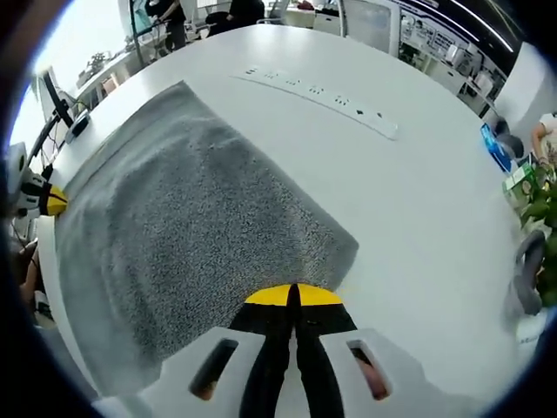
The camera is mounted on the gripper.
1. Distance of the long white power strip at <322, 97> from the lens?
Around 22.7 centimeters.
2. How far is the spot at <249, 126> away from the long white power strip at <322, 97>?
Around 11.8 centimeters.
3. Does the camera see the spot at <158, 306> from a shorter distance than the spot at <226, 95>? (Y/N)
Y.
